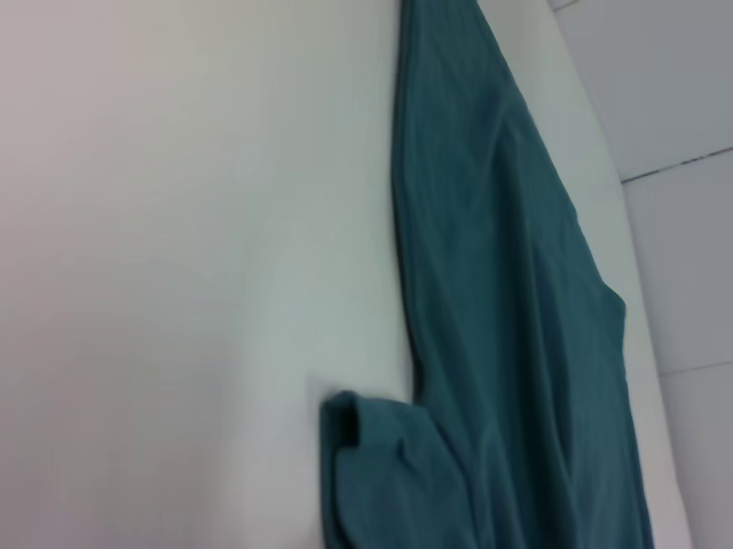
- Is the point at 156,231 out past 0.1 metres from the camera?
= Yes.
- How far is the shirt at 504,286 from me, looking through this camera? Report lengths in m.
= 0.437
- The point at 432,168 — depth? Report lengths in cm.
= 38.6
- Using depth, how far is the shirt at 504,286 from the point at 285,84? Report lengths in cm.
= 22.4
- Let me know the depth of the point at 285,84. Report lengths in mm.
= 265
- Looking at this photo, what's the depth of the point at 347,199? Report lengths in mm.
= 287
